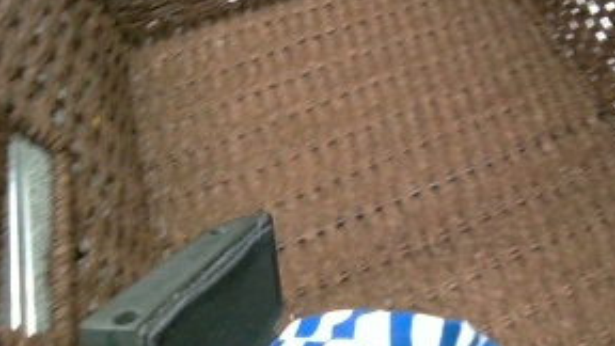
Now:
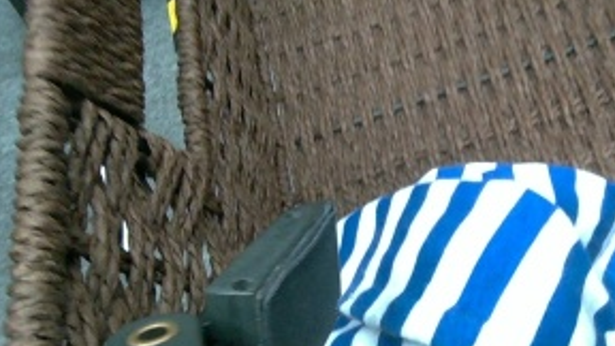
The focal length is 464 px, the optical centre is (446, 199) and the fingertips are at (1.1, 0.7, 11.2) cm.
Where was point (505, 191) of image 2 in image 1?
out of view
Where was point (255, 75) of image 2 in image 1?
[140, 226]
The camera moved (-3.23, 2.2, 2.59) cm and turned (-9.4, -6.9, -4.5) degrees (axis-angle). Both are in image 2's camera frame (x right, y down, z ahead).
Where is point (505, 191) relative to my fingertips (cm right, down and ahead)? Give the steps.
In image 1: out of view, so can't triangulate
Depth by eye ≈ 12.1 cm
Right of the camera = (x - centre x) * depth / focal length = (505 - 446) * 12.1 / 464 = 1.5 cm
Down from the camera = (y - centre y) * depth / focal length = (191 - 199) * 12.1 / 464 = -0.2 cm
From the fingertips = (right, down, depth) - fingertips = (1.5, -0.2, 12.1) - (1.1, 0.7, 11.2) = (0.4, -0.9, 0.9) cm
Between the fingers? maybe
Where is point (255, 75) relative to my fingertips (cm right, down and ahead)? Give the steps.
In image 1: (140, 226)
Lens distortion: small
Corrected for the turn = (140, 226) rotated by (9.4, 6.9, 4.5) degrees = (214, 130)
Shift in y = 130 - 75 = 55 px
Pixels from centre = 130 - 199 = -69 px
Depth = (focal length * move down - pixels from centre * move ahead) / shift = (464 * 2.2 - (-69) * 2.59) / 55 = (1020.8 - (-178.71)) / 55 = 1199.51 / 55 = 21.8 cm
Right of the camera = (x - centre x) * depth / focal length = (255 - 446) * 21.8 / 464 = -9.0 cm
Down from the camera = (y - centre y) * depth / focal length = (75 - 199) * 21.8 / 464 = -5.8 cm
From the fingertips = (right, down, depth) - fingertips = (-9.0, -5.8, 21.8) - (1.1, 0.7, 11.2) = (-10.1, -6.5, 10.6) cm
Between the fingers? no
